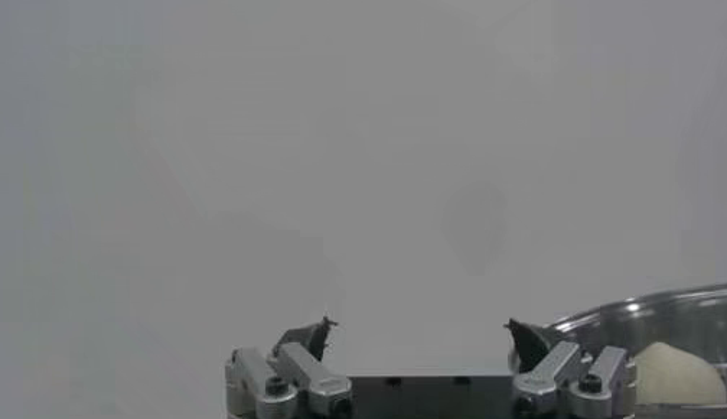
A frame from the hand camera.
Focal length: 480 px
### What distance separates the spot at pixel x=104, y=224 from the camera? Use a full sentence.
The distance between the camera and the spot at pixel x=104, y=224 comes out to 60.7 cm.

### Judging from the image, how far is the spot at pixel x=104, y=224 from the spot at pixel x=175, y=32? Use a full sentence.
The distance from the spot at pixel x=104, y=224 to the spot at pixel x=175, y=32 is 25.2 cm.

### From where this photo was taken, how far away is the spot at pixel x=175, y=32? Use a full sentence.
Relative to the camera, the spot at pixel x=175, y=32 sits at a depth of 60.1 cm.

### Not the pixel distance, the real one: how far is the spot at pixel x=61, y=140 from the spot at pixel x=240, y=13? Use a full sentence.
The distance separating the spot at pixel x=61, y=140 and the spot at pixel x=240, y=13 is roughly 26.8 cm.

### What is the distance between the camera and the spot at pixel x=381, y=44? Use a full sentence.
The distance between the camera and the spot at pixel x=381, y=44 comes out to 61.0 cm.

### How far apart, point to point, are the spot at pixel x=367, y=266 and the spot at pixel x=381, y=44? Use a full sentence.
The distance from the spot at pixel x=367, y=266 to the spot at pixel x=381, y=44 is 28.5 cm.

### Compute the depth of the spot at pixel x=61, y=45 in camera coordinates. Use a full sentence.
The depth of the spot at pixel x=61, y=45 is 59.9 cm.

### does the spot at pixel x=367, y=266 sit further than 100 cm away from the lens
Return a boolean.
False

